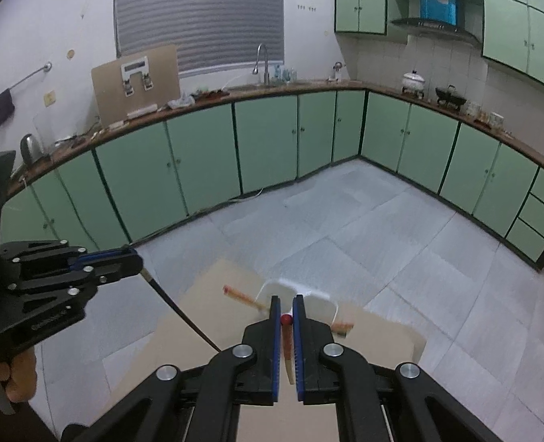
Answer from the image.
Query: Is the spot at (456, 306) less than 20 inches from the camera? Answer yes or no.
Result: no
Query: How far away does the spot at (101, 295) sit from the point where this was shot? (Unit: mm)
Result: The spot at (101, 295) sits about 1190 millimeters away.
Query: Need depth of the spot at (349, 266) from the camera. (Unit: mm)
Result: It's roughly 1323 millimeters from the lens.
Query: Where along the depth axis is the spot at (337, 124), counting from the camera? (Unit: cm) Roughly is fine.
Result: Maybe 201 centimeters.
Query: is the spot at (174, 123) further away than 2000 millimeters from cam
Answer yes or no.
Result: no
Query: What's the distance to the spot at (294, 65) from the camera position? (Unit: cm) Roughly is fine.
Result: 204 centimeters from the camera.
